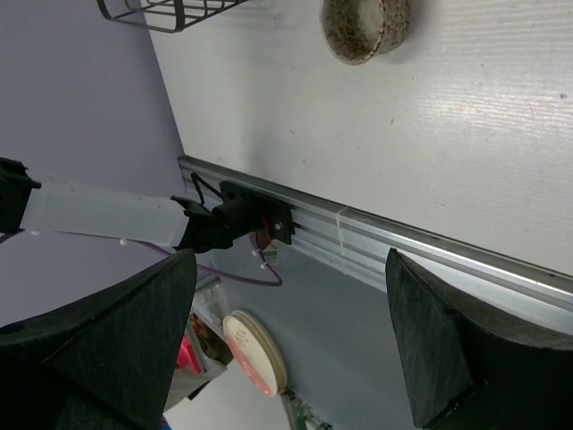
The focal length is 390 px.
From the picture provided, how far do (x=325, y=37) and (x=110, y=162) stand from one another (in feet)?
1.934

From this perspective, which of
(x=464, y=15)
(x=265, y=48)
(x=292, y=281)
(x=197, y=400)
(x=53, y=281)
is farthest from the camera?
(x=197, y=400)

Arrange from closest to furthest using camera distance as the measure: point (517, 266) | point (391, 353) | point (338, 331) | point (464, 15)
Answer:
point (464, 15), point (517, 266), point (391, 353), point (338, 331)

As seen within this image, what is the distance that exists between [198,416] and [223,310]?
4.322ft

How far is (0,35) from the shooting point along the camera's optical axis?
0.638 meters

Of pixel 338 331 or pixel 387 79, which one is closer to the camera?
pixel 387 79

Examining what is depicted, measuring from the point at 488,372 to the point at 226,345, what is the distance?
1.597 meters

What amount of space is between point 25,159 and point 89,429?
0.763 metres

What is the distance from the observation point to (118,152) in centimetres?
79.3

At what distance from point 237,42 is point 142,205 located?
24.9 centimetres

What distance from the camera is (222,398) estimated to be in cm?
160.0

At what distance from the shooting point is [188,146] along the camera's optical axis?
2.646ft

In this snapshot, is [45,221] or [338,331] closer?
[45,221]

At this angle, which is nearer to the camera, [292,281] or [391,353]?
[391,353]

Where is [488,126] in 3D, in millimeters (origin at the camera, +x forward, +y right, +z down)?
(299, 159, -69)

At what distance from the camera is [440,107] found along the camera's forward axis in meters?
0.325

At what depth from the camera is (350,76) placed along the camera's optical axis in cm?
39.1

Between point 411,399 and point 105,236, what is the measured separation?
44.8 cm

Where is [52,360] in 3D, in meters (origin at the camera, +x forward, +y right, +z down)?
(0.067, -0.039, 0.024)

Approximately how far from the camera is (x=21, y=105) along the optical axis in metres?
0.677

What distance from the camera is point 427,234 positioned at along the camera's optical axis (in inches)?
15.64

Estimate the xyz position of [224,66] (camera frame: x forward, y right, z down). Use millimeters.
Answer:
(573, -91, -218)

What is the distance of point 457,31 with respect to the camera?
28.9 cm
